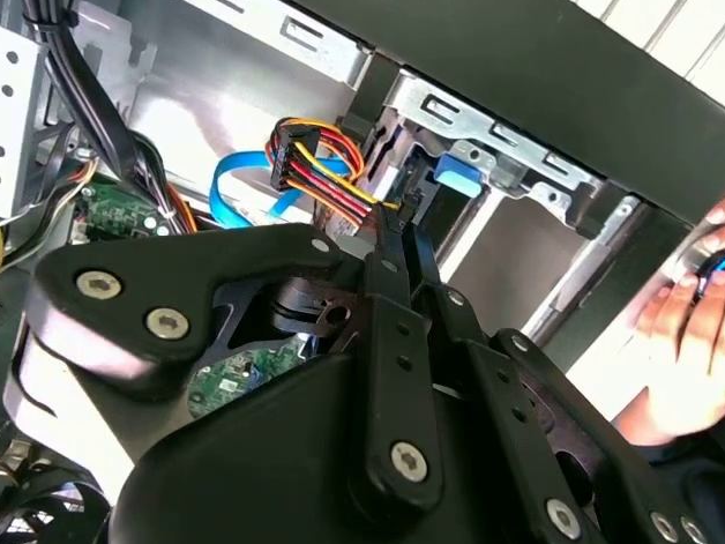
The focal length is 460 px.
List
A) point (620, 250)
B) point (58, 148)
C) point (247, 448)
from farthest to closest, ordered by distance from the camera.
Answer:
point (58, 148) > point (620, 250) > point (247, 448)

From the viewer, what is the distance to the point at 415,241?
14.9 cm

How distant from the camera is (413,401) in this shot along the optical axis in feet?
0.25

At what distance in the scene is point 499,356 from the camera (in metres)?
0.10

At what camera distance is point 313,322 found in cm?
11.3

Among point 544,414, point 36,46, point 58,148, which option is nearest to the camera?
point 544,414

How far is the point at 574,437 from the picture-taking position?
0.332ft

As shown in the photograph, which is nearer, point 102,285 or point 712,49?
point 102,285

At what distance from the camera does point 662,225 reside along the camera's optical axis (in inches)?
6.35

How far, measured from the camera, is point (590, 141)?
0.14 metres

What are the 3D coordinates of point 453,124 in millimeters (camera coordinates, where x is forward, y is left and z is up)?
(144, -29, 47)

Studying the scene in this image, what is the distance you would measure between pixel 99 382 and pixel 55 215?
0.29 meters

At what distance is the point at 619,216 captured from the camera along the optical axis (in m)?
0.17

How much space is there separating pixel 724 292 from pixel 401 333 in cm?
37.3

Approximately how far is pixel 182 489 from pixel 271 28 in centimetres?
11.9

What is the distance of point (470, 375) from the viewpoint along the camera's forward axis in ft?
0.32

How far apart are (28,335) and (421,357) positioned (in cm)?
6.7

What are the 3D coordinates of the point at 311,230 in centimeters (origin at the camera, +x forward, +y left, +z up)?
(11.8, 1.3, 1.1)

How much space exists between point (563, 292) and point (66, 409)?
0.17m

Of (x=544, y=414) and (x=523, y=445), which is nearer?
(x=523, y=445)

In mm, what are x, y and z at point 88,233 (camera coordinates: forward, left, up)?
(309, 187, 26)

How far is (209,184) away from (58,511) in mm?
259
